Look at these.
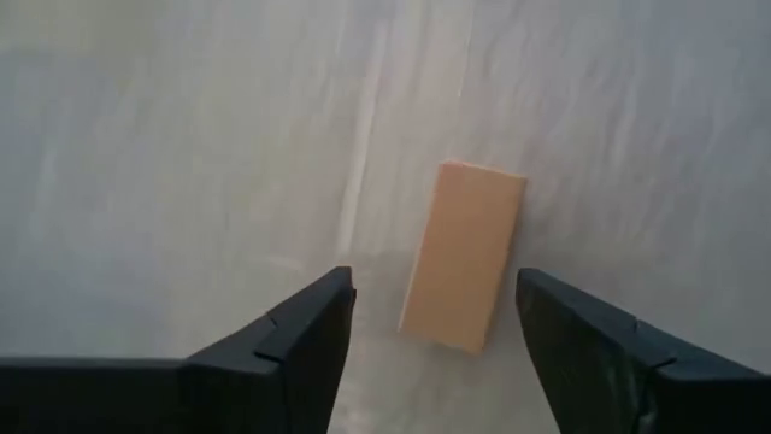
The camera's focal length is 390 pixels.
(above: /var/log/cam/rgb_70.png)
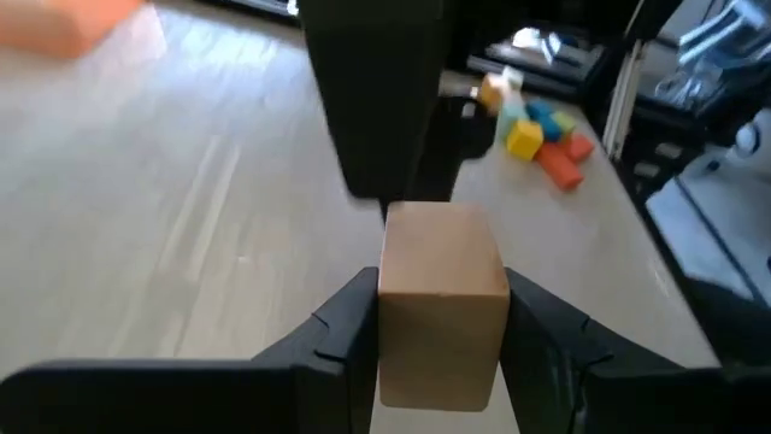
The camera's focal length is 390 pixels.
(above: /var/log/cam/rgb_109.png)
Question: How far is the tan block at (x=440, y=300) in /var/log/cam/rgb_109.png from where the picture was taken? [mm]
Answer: 85

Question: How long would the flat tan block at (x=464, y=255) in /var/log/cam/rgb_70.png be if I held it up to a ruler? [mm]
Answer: 59

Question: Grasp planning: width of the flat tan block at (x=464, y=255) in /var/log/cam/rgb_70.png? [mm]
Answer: 28

